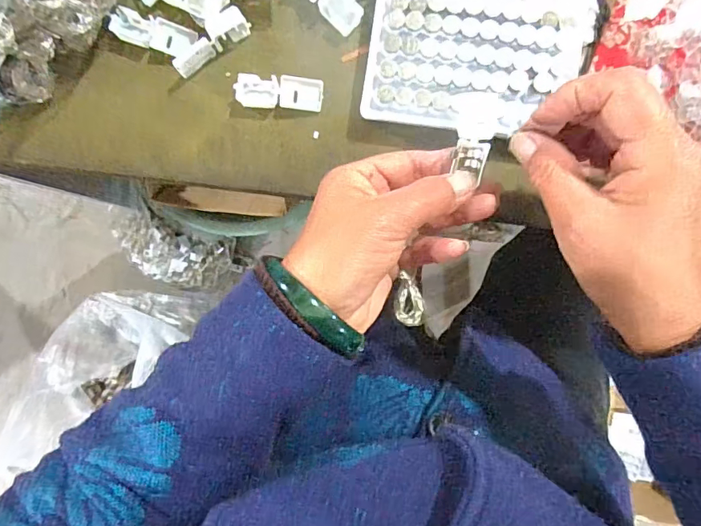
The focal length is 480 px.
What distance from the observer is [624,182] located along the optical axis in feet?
0.696

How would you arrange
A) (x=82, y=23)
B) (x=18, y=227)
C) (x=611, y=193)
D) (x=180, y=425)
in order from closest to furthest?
(x=611, y=193), (x=180, y=425), (x=82, y=23), (x=18, y=227)

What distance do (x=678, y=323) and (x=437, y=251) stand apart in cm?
11.6

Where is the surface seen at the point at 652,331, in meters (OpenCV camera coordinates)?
(0.140, 0.032, 0.221)

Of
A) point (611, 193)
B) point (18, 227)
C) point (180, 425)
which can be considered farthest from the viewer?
point (18, 227)

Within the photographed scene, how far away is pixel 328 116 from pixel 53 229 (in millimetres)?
949

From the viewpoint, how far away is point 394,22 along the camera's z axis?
0.297 m

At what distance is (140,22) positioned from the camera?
309mm

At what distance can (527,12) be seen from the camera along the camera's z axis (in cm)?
29.1

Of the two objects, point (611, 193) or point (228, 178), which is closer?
point (611, 193)

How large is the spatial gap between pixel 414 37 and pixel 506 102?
0.070 meters

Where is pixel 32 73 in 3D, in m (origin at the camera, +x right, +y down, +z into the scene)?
(-0.198, -0.118, 0.295)

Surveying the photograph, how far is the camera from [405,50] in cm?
29.8

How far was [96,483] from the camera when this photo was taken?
23.6cm

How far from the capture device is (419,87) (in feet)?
0.973

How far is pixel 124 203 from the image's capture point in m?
0.866

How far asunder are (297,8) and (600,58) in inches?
7.72

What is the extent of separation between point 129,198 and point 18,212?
35.4 centimetres

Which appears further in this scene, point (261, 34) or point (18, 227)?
point (18, 227)

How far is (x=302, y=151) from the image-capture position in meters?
0.316

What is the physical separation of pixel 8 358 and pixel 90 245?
30.9 cm

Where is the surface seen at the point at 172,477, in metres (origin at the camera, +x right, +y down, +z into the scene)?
(-0.088, 0.106, 0.235)

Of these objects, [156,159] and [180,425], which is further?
[156,159]
